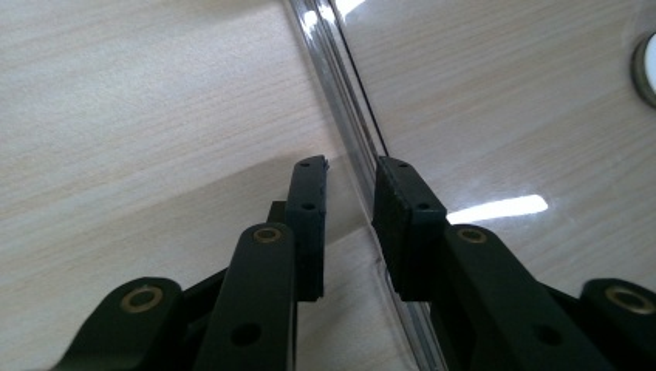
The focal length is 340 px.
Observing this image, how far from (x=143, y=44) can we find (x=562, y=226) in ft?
0.552

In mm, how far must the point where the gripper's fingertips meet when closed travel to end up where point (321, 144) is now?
21

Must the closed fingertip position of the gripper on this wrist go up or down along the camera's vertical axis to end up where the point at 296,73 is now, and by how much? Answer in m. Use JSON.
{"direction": "up", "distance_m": 0.041}

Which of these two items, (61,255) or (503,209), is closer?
(61,255)

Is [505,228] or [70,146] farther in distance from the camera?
[505,228]

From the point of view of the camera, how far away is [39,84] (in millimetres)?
100

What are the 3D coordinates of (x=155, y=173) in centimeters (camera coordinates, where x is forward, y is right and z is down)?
(10.7, -5.5, -0.4)

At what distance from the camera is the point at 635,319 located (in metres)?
0.054

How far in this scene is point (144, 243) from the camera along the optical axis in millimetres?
105

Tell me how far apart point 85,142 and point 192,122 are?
3.2 centimetres

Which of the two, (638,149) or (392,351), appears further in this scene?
(638,149)

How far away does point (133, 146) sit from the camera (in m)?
0.105

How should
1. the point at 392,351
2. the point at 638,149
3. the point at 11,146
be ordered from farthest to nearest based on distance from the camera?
the point at 638,149, the point at 392,351, the point at 11,146

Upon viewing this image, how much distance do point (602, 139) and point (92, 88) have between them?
0.194 meters

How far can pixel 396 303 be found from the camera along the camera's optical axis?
0.121m

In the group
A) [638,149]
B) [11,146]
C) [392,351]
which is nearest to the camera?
[11,146]

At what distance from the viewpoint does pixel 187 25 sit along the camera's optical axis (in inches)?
4.33

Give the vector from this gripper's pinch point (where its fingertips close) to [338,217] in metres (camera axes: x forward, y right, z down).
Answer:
(0.007, -0.006, 0.009)

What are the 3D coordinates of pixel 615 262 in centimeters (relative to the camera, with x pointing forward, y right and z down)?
(13.9, 12.0, 3.2)

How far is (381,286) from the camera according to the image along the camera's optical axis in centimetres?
12.0

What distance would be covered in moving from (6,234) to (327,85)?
0.108 metres

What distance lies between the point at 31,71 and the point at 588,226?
0.206 metres

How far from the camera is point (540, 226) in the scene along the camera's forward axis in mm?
133

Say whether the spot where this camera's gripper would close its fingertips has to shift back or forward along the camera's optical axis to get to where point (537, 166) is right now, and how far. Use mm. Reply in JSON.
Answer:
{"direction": "forward", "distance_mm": 22}

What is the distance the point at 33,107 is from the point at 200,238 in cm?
6.3

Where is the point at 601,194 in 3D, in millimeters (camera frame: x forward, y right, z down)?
(139, 114, 3)

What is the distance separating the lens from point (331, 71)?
0.119 m
